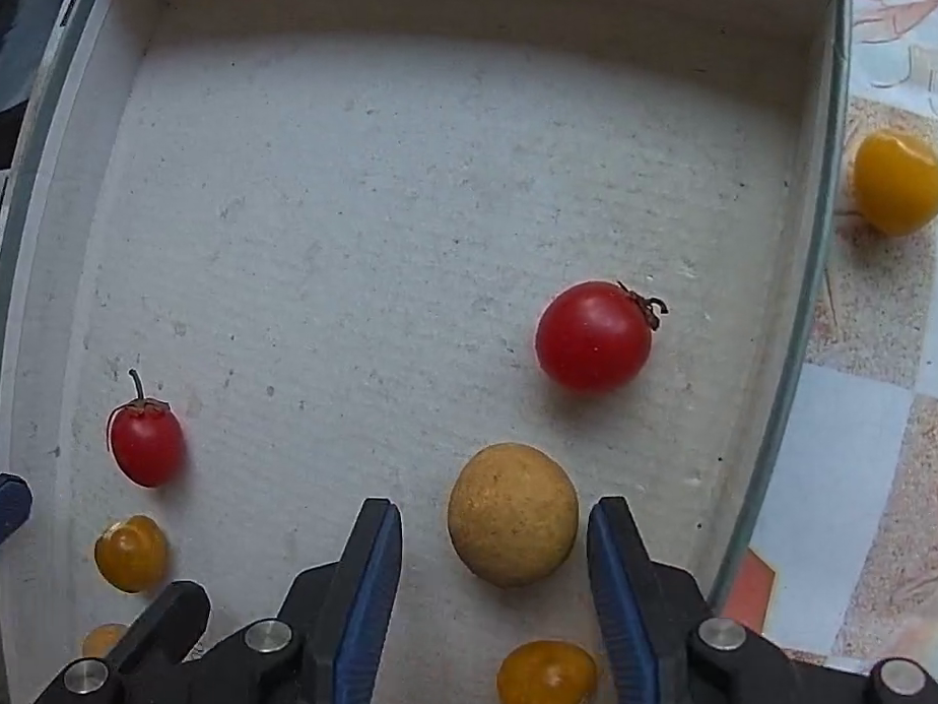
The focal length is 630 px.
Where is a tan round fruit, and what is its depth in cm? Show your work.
Position in the image: (515, 503)
Endpoints: (482, 577), (544, 454)
Size in the image = sqrt((544 - 482)**2 + (577 - 454)**2) = 138 px
Physical size ~ 2.8 cm
Depth = focal length * physical size / size in the image = 630 * 2.8 / 138 = 12.8 cm
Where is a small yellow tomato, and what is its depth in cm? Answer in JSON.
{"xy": [898, 178], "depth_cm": 9.8}
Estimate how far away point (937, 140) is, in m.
0.109
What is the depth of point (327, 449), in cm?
14.8
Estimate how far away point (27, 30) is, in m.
0.546
